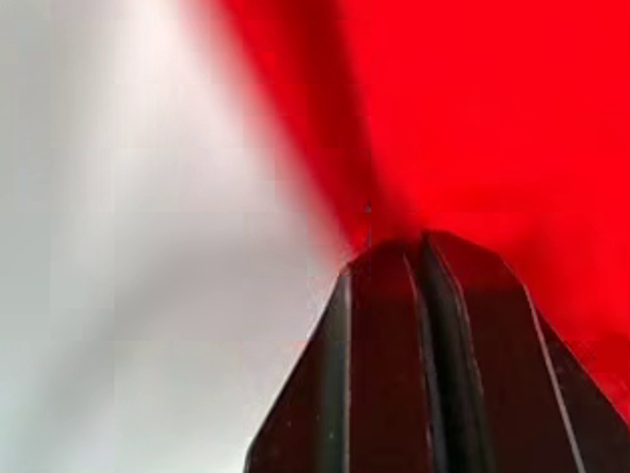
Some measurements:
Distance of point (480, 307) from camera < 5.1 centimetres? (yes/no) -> no
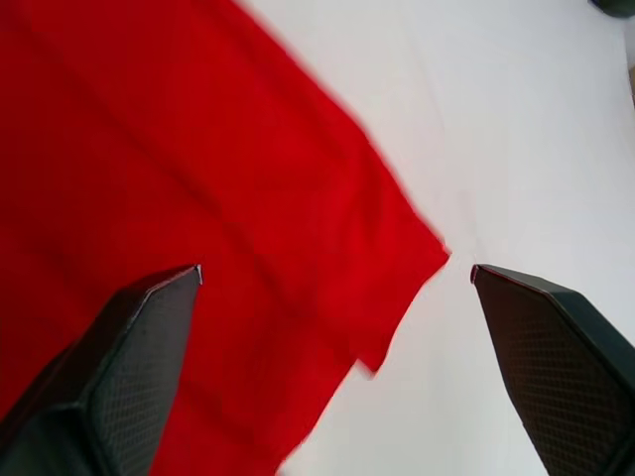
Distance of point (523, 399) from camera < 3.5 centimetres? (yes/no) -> no
